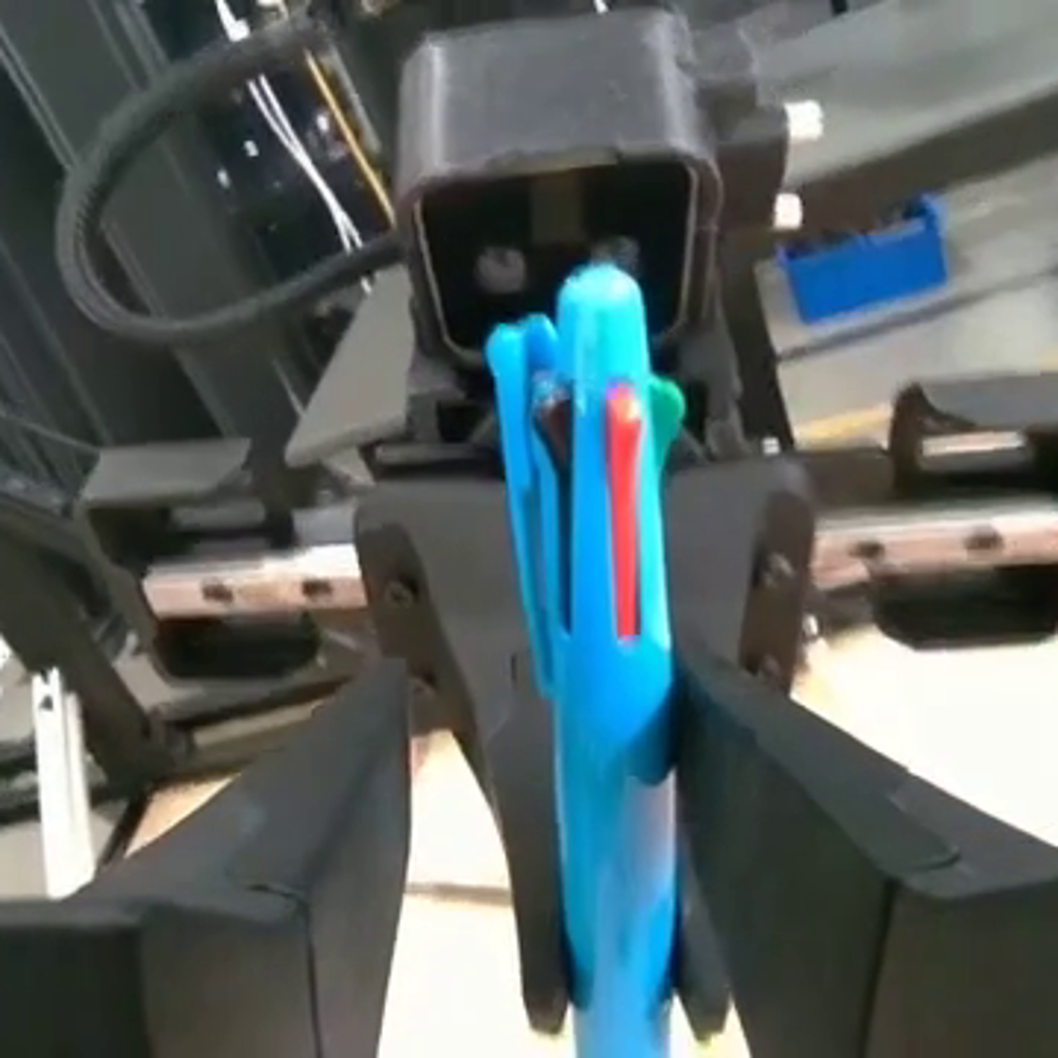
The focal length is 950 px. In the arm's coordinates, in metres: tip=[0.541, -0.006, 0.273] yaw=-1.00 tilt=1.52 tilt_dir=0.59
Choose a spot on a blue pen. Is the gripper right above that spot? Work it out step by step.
Blue pen: pixel (589, 430)
Going straight down, the gripper lands at: (538, 691)
Gap right in the picture ≈ 0.015 m
Gap up in the picture ≈ -0.003 m
Picture right, in the arm's axes = (cos(yaw), sin(yaw)) = (cos(-1.00), sin(-1.00)) = (0.540, -0.841)
Picture up, in the arm's axes = (-sin(yaw), cos(yaw)) = (0.841, 0.540)
Move = gap right × picture right + gap up × picture up = 0.015 × (0.540, -0.841) + (-0.003) × (0.841, 0.540) = (0.006, -0.014) m
Target = tip + move = (0.541, -0.006) + (0.006, -0.014) = (0.547, -0.020) m
Length of the move = √(0.006² + (-0.014)²) = 0.015 m
Lined up (within 0.02 m)? 0.015 < 0.02, so yes
